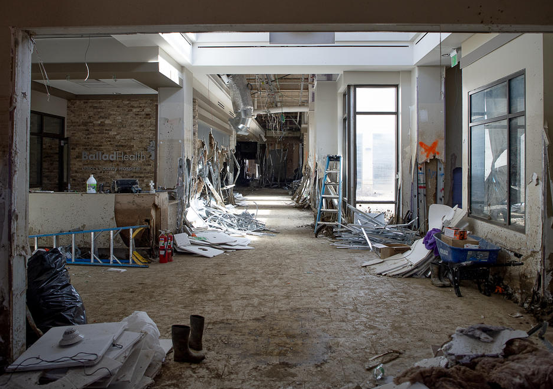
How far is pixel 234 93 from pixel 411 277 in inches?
281

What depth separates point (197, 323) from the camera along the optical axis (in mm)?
3223

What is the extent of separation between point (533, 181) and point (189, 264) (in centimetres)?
478

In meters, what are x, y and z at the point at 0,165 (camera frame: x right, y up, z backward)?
(-1.95, 0.21, -2.90)

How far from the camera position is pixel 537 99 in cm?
437

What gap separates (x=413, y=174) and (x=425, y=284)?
3725mm

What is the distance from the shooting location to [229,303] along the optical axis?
4554 mm

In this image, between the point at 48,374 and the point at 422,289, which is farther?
the point at 422,289

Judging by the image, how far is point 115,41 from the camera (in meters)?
7.42

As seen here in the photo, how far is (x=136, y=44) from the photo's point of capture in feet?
23.7

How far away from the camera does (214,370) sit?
9.95ft

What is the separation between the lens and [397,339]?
3.59 m

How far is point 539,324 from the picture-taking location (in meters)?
3.88

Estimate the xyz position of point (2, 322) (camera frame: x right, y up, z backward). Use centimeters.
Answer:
(-193, -90, -290)

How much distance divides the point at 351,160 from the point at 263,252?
319cm

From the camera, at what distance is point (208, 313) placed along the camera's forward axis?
4.22 metres

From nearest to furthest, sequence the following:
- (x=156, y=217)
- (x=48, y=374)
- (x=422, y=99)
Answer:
(x=48, y=374)
(x=156, y=217)
(x=422, y=99)

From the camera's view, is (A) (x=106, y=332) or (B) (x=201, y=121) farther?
(B) (x=201, y=121)

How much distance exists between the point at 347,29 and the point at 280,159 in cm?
2607

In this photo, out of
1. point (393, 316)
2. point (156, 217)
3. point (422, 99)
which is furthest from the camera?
point (422, 99)

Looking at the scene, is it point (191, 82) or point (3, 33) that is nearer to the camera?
point (3, 33)

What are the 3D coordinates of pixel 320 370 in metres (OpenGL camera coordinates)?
(0.32, -1.29, -3.04)

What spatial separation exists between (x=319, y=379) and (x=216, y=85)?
1071cm
